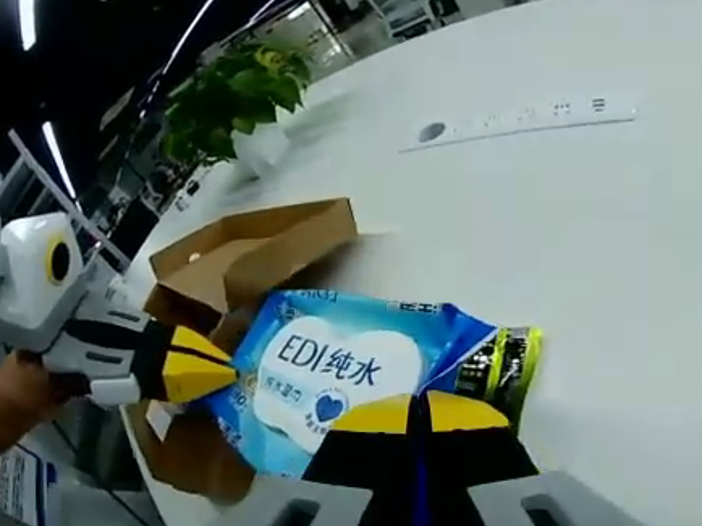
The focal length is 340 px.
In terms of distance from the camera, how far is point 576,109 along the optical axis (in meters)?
0.27

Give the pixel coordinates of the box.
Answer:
(248, 251)

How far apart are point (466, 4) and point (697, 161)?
3.02 metres

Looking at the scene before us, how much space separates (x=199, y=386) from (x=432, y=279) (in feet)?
0.62

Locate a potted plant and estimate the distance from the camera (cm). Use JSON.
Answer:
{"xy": [232, 97], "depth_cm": 59.3}

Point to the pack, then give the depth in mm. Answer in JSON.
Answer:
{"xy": [337, 364], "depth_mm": 169}

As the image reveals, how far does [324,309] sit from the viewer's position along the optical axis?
0.20 metres

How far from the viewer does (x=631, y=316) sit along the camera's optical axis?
147mm

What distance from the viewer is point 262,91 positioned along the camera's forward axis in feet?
1.95

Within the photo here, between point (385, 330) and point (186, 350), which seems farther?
point (186, 350)

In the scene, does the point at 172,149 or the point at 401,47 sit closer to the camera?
the point at 172,149

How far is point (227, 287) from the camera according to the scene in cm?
23.6

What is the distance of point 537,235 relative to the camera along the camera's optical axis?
0.734 feet

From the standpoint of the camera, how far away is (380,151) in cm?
45.8

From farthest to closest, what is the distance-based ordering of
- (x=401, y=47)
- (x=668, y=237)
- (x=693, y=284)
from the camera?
1. (x=401, y=47)
2. (x=668, y=237)
3. (x=693, y=284)

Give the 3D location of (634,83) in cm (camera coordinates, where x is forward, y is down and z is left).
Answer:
(23.5, -19.8, -29.9)

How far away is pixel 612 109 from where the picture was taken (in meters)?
0.24

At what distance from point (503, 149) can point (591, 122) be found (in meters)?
0.10

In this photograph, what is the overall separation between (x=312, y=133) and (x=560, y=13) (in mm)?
588

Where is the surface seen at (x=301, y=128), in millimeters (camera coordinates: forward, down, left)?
(809, -332, 134)
